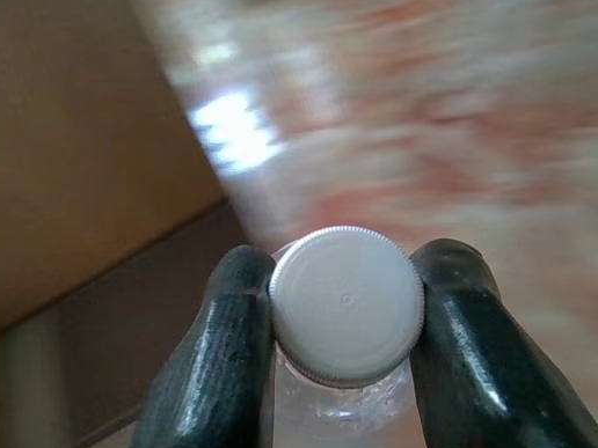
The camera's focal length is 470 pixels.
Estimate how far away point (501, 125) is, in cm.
31.4
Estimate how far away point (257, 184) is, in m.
0.349
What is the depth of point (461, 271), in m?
0.085
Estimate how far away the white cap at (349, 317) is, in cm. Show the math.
Physical size ≈ 2.9 cm
Endpoints: (336, 227), (360, 384)
Apparent size = √((360 - 336)² + (384 - 227)²) = 159 px
Depth = focal length · physical size / apparent size = 470 · 2.9 / 159 = 8.6 cm
